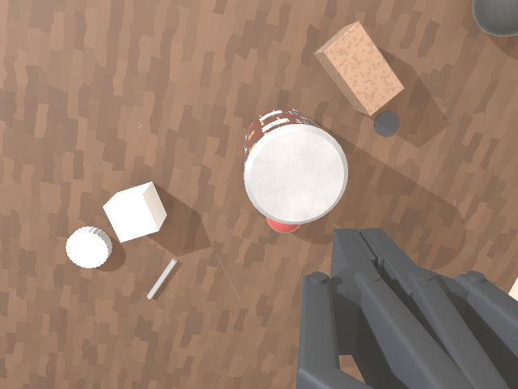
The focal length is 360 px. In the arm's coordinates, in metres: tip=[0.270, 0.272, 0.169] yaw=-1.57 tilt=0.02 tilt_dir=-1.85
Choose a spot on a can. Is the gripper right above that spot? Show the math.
Can: pixel (292, 167)
Where the gripper would land: (308, 173)
Error right in the picture ≈ -0.011 m
Error up in the picture ≈ 0.005 m
Picture right, in the arm's axes = (cos(yaw), sin(yaw)) = (cos(-1.57), sin(-1.57)) = (0.001, -1.000)
Picture up, in the arm's axes = (-sin(yaw), cos(yaw)) = (1.000, 0.001)
Move = error right × picture right + error up × picture up = -0.011 × (0.001, -1.000) + 0.005 × (1.000, 0.001) = (0.005, 0.011) m
New position = tip + move = (0.270, 0.272) + (0.005, 0.011) = (0.275, 0.283) m
Length of the move = √(0.005² + 0.011²) = 0.012 m
Lined up (within 0.02 m)? 0.012 < 0.02, so yes
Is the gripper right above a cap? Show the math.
Cap: pixel (89, 247)
Where the gripper would land: (308, 173)
Error right in the picture ≈ -0.205 m
Error up in the picture ≈ -0.106 m
Picture right, in the arm's axes = (cos(yaw), sin(yaw)) = (cos(-1.57), sin(-1.57)) = (0.001, -1.000)
Picture up, in the arm's axes = (-sin(yaw), cos(yaw)) = (1.000, 0.001)
Move = error right × picture right + error up × picture up = -0.205 × (0.001, -1.000) + (-0.106) × (1.000, 0.001) = (-0.106, 0.205) m
New position = tip + move = (0.270, 0.272) + (-0.106, 0.205) = (0.164, 0.477) m
Length of the move = √((-0.106)² + 0.205²) = 0.231 m
Lined up (within 0.02 m)? 0.231 ≥ 0.02, so no
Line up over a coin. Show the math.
Coin: pixel (386, 123)
Where the gripper would land: (308, 173)
Error right in the picture ≈ 0.093 m
Error up in the picture ≈ 0.019 m
Picture right, in the arm's axes = (cos(yaw), sin(yaw)) = (cos(-1.57), sin(-1.57)) = (0.001, -1.000)
Picture up, in the arm's axes = (-sin(yaw), cos(yaw)) = (1.000, 0.001)
Move = error right × picture right + error up × picture up = 0.093 × (0.001, -1.000) + 0.019 × (1.000, 0.001) = (0.019, -0.093) m
New position = tip + move = (0.270, 0.272) + (0.019, -0.093) = (0.289, 0.179) m
Length of the move = √(0.019² + (-0.093)²) = 0.095 m
Already lined up (within 0.02 m)? 0.095 ≥ 0.02, so no
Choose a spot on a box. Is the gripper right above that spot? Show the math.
Box: pixel (359, 69)
Where the gripper would land: (308, 173)
Error right in the picture ≈ 0.049 m
Error up in the picture ≈ 0.068 m
Picture right, in the arm's axes = (cos(yaw), sin(yaw)) = (cos(-1.57), sin(-1.57)) = (0.001, -1.000)
Picture up, in the arm's axes = (-sin(yaw), cos(yaw)) = (1.000, 0.001)
Move = error right × picture right + error up × picture up = 0.049 × (0.001, -1.000) + 0.068 × (1.000, 0.001) = (0.068, -0.049) m
New position = tip + move = (0.270, 0.272) + (0.068, -0.049) = (0.338, 0.223) m
Length of the move = √(0.068² + (-0.049)²) = 0.084 m
Lined up (within 0.02 m)? 0.084 ≥ 0.02, so no
